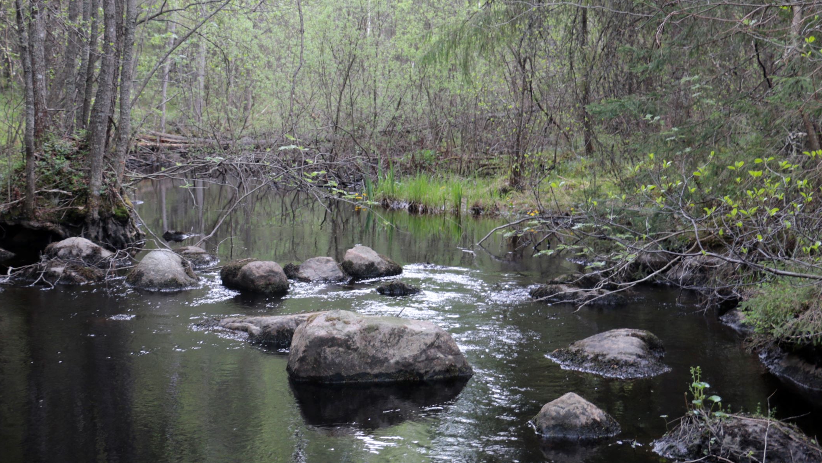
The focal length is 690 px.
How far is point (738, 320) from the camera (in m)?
7.48
